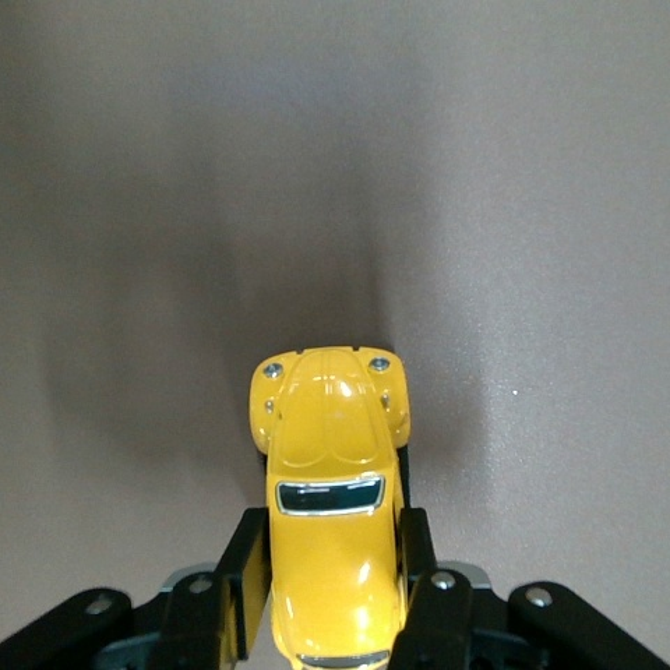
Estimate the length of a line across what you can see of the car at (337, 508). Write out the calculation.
Actual size: about 3.5 cm
Opposite edges: (268, 508), (401, 508)
Apparent size = 401 - 268 = 133 px
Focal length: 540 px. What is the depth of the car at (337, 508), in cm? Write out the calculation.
Depth = focal length * actual size / apparent size = 540 * 3.5 / 133 = 14.2 cm
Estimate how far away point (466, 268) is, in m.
0.161
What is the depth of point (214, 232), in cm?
16.1
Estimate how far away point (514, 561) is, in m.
0.170
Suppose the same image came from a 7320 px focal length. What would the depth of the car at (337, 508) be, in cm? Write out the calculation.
Depth = focal length * actual size / apparent size = 7320 * 3.5 / 133 = 192.6 cm
